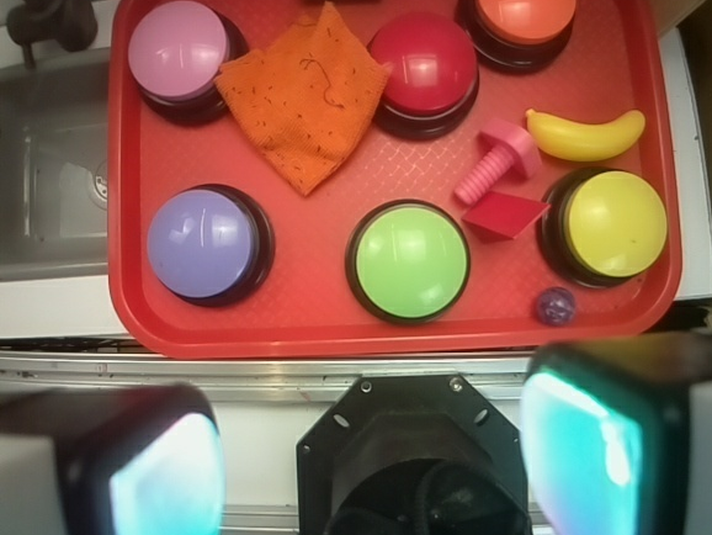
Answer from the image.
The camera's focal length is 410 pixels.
If the frame were rotated by one half-turn, where would the pink-domed button at (180, 49) sit relative to the red-domed button at (424, 64), left or right? Return JSON.

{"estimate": "right"}

If we cropped this photo down to only its right half, would the yellow toy banana still be in it? Return JSON.

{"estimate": "yes"}

From the camera's view, a person staring at the pink-domed button at (180, 49) hears 'look at the yellow toy banana'. Which way do they turn, right or left? Return JSON.

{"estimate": "right"}

